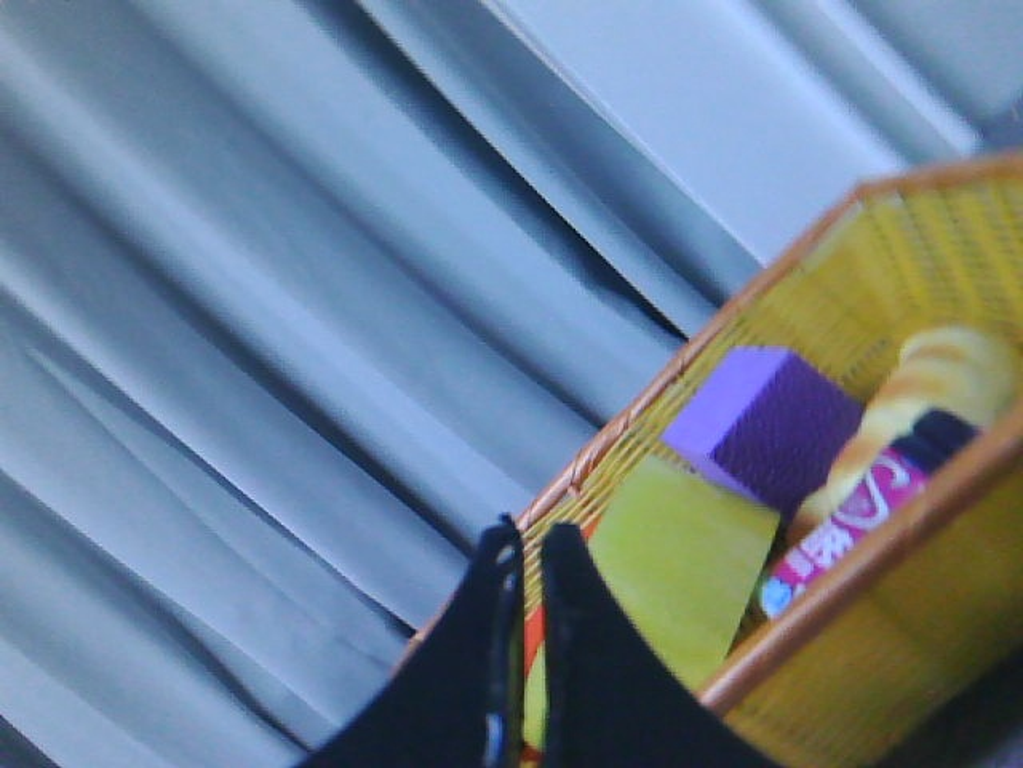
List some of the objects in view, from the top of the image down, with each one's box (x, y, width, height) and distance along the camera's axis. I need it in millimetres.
1. gray curtain: [0, 0, 927, 768], 624 mm
2. yellow storage bin: [519, 155, 504, 613], 192 mm
3. beige plush toy: [788, 326, 235, 215], 261 mm
4. purple block: [663, 347, 200, 175], 335 mm
5. yellow-green block: [524, 456, 254, 291], 240 mm

